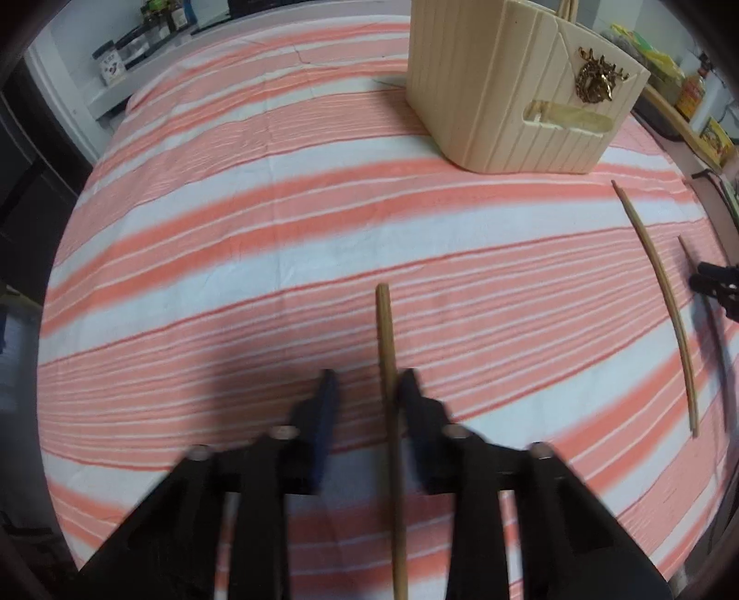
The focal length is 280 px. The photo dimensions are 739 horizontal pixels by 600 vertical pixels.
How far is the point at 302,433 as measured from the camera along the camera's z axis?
7.9cm

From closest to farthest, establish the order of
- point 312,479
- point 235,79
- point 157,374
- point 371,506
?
1. point 312,479
2. point 371,506
3. point 157,374
4. point 235,79

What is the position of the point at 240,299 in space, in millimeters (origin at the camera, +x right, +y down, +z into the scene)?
(-66, -3, 140)

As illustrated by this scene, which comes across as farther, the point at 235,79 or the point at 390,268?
the point at 235,79

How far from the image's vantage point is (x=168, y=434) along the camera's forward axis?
0.114 metres

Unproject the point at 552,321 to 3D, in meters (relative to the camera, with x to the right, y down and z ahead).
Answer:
(0.101, 0.009, 0.132)

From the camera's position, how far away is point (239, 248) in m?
0.150

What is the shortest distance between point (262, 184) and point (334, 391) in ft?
0.454

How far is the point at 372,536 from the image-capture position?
98mm

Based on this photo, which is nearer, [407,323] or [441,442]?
[441,442]

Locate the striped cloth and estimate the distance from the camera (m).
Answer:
[277,240], 0.151 m

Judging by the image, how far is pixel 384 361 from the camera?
12.8 centimetres

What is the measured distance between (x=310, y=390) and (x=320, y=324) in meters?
0.031

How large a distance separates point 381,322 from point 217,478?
0.096 meters

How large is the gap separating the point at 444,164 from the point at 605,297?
0.454ft

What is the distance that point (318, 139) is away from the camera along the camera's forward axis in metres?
0.181

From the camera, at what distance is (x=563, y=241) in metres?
0.149

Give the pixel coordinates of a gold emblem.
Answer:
[598, 81]

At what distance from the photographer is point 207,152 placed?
0.186m
